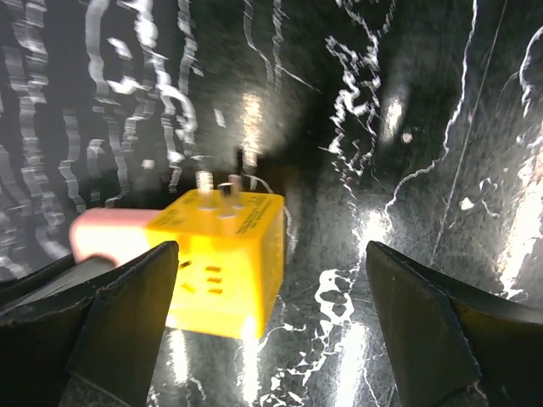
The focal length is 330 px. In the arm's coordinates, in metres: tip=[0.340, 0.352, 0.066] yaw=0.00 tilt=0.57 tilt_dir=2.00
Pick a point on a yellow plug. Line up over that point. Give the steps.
Yellow plug: pixel (226, 229)
Going straight down, the gripper lands at: (277, 238)
Offset right in the image ~ -0.021 m
Offset up in the image ~ 0.008 m
Image right, in the arm's axes = (cos(yaw), sin(yaw)) = (cos(0.00), sin(0.00)) = (1.000, 0.000)
Image up, in the arm's axes = (-sin(yaw), cos(yaw)) = (0.000, 1.000)
Move = offset right * image right + offset up * image up = -0.021 * (1.000, 0.000) + 0.008 * (0.000, 1.000) = (-0.021, 0.008) m
New position = tip + move = (0.340, 0.352) + (-0.021, 0.008) = (0.319, 0.360) m
Distance to move = sqrt((-0.021)**2 + 0.008**2) = 0.022 m
Lined up already (within 0.02 m)? 0.022 >= 0.02, so no
